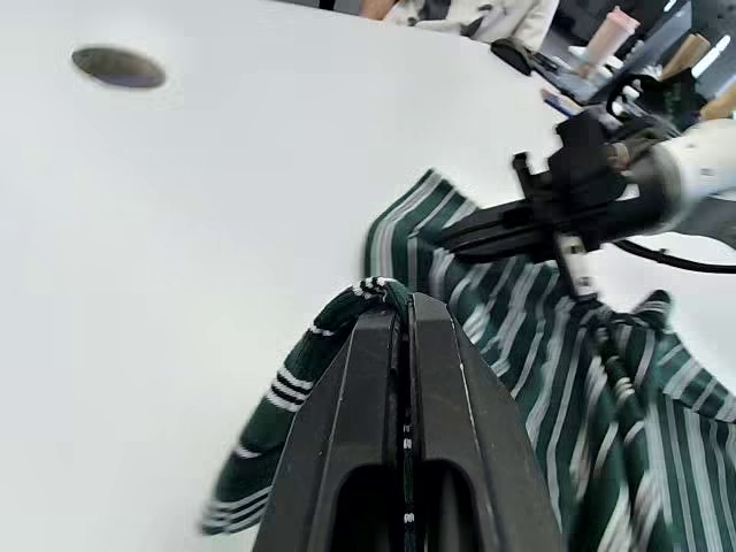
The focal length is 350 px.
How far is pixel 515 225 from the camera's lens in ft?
0.848

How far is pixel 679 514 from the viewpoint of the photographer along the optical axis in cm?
21.6

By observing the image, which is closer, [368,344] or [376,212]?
[368,344]

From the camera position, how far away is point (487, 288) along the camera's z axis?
0.272 metres

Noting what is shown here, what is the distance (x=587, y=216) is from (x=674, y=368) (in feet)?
0.545

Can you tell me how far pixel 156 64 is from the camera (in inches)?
11.00

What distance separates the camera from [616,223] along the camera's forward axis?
0.247 m

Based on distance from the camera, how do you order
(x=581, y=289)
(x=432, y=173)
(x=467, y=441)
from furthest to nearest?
1. (x=432, y=173)
2. (x=581, y=289)
3. (x=467, y=441)

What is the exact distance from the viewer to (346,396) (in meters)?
0.062

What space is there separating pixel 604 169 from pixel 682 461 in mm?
209

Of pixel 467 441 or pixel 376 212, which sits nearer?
pixel 467 441

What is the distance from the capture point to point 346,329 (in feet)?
0.302

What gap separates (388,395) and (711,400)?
36.3 centimetres

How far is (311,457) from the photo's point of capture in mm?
56

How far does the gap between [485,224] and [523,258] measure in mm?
68

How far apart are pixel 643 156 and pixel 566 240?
85 mm

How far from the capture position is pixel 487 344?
0.228 metres

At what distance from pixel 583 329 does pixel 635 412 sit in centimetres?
7.3

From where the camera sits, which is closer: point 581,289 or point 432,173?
point 581,289

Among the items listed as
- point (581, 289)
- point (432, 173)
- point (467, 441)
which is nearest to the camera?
point (467, 441)

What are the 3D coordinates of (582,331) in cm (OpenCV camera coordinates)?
(17.0, 3.1, 29.5)

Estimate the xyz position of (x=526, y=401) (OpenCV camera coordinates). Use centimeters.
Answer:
(9.4, 6.9, 22.7)

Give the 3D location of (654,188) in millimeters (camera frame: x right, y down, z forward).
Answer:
(190, -75, 242)
